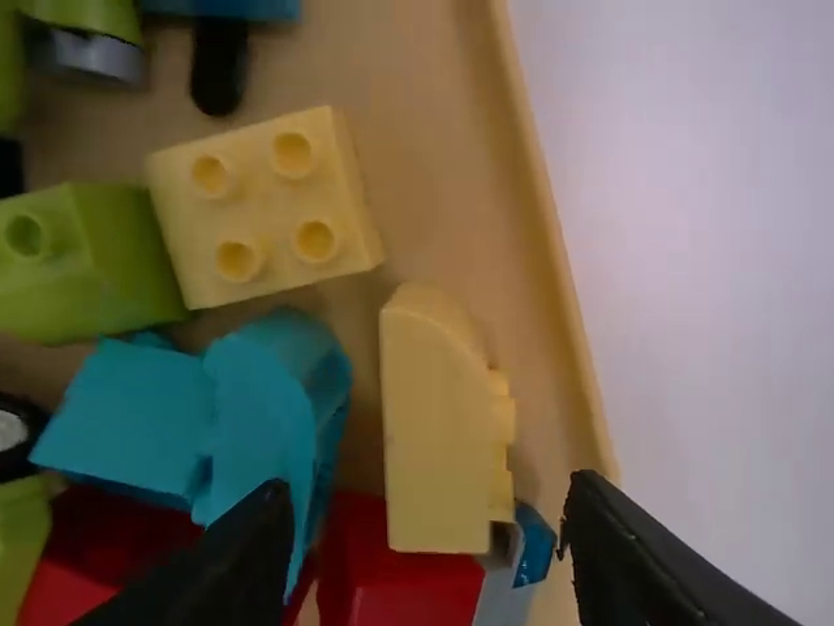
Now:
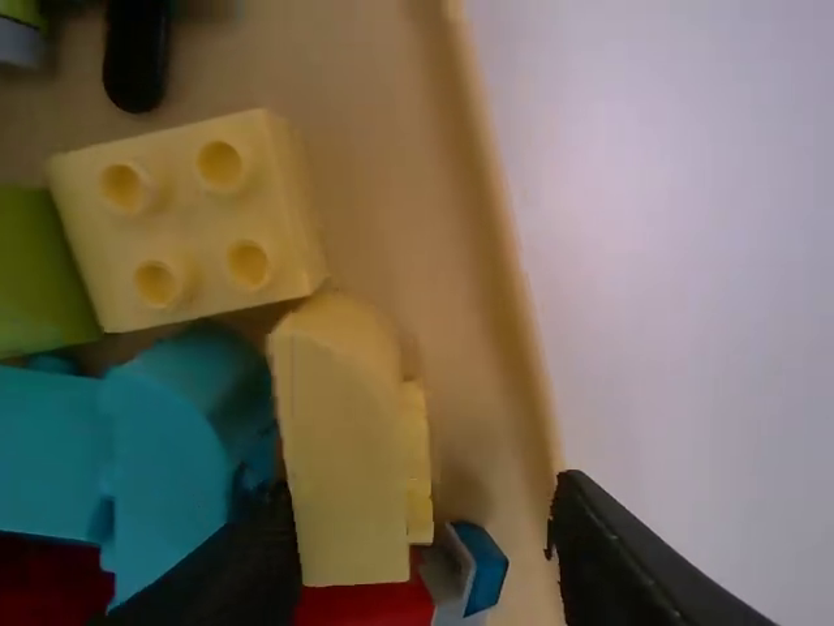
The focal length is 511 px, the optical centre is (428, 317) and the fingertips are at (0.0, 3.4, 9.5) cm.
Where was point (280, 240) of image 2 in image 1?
[344, 220]
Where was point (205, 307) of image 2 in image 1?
[278, 281]
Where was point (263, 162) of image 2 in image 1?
[330, 150]
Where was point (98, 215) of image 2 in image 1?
[188, 202]
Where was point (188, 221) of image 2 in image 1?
[264, 204]
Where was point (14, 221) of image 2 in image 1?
[118, 210]
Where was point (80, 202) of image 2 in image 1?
[172, 192]
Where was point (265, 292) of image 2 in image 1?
[331, 267]
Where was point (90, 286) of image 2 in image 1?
[178, 267]
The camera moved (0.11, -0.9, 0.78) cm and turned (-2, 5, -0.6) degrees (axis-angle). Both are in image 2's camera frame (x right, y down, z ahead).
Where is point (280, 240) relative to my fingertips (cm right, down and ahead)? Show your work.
Same point in image 1: (344, 220)
Lens distortion: small
With the camera's turn undone = (344, 220) rotated by (2, -5, 0.6) degrees = (298, 198)
Shift in y = 198 - 240 = -42 px
Pixels from centre = 198 - 317 = -119 px
Depth = (focal length × move down - pixels from centre × move ahead) / shift = (511 × (-0.9) - (-119) × 0.78) / (-42) = (-459.9 - (-92.82)) / (-42) = -367.08 / (-42) = 8.7 cm
Right of the camera = (x - centre x) × depth / focal length = (280 - 428) × 8.7 / 511 = -2.5 cm
Down from the camera = (y - centre y) × depth / focal length = (240 - 317) × 8.7 / 511 = -1.3 cm
Offset = (right, down, depth) - fingertips = (-2.5, -1.3, 8.7) - (0.0, 3.4, 9.5) = (-2.5, -4.7, -0.8) cm
Would the fingertips close on that exact spot? no
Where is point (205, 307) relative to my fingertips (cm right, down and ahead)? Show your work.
Same point in image 1: (278, 281)
Lens distortion: small
With the camera's turn undone = (278, 281) rotated by (2, -5, 0.6) degrees = (228, 260)
Shift in y = 260 - 307 = -47 px
Pixels from centre = 260 - 317 = -57 px
Depth = (focal length × move down - pixels from centre × move ahead) / shift = (511 × (-0.9) - (-57) × 0.78) / (-47) = (-459.9 - (-44.46)) / (-47) = -415.44 / (-47) = 8.8 cm
Right of the camera = (x - centre x) × depth / focal length = (205 - 428) × 8.8 / 511 = -3.8 cm
Down from the camera = (y - centre y) × depth / focal length = (307 - 317) × 8.8 / 511 = -0.2 cm
Offset = (right, down, depth) - fingertips = (-3.8, -0.2, 8.8) - (0.0, 3.4, 9.5) = (-3.8, -3.6, -0.7) cm
Would the fingertips close on that exact spot? no
